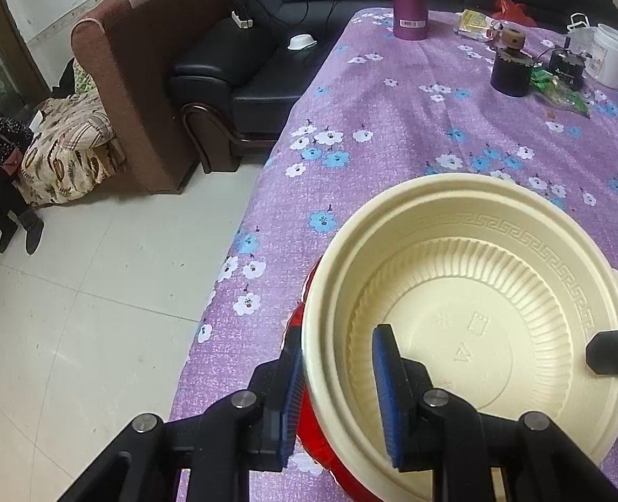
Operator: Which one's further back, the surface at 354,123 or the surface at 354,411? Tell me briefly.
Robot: The surface at 354,123 is further.
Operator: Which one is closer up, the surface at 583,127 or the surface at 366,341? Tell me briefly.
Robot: That's the surface at 366,341.
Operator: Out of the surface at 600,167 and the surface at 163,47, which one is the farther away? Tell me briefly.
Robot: The surface at 163,47, I'd say.
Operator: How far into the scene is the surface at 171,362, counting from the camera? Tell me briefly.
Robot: Maybe 104.5 centimeters.
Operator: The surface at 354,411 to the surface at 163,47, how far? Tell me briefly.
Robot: About 139.8 centimeters.
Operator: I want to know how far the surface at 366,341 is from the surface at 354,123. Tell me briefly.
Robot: Estimated: 26.7 centimeters.
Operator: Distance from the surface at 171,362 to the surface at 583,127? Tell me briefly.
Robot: roughly 125.5 centimeters
